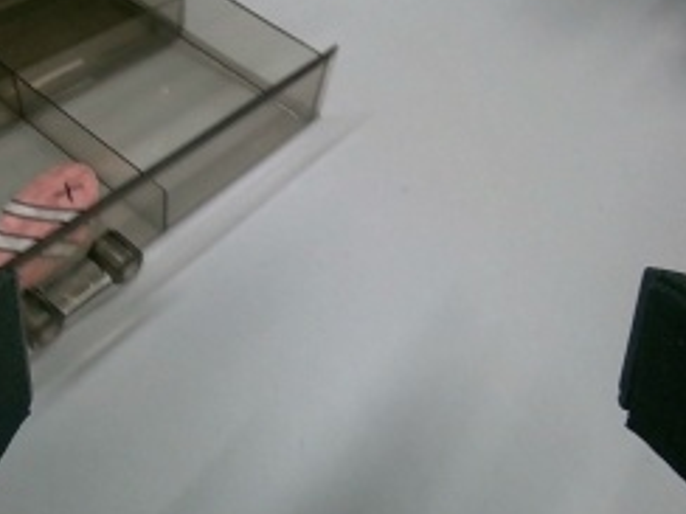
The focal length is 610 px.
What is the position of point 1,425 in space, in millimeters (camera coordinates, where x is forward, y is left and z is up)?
(75, 44, -22)

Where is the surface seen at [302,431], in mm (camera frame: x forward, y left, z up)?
(151, 10, -43)

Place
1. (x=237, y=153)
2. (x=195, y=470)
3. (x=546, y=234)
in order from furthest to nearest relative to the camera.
(x=546, y=234)
(x=237, y=153)
(x=195, y=470)

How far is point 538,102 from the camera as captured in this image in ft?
0.855

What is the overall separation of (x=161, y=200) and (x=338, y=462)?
83 millimetres

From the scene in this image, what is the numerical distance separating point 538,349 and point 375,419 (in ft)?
0.182

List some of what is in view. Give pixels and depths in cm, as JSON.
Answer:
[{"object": "drawer", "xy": [82, 175], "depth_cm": 17.6}]

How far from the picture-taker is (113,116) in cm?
20.3

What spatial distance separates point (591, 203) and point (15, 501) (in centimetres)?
20.1

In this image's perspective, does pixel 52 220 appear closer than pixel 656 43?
Yes

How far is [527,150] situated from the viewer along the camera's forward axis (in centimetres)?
23.9

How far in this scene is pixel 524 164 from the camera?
234mm

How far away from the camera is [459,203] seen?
213mm

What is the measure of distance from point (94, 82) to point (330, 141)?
0.088 meters

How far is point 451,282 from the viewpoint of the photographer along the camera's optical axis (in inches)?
7.51

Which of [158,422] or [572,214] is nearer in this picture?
[158,422]

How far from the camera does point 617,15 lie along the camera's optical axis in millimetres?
323

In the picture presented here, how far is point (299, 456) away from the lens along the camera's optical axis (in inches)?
5.79
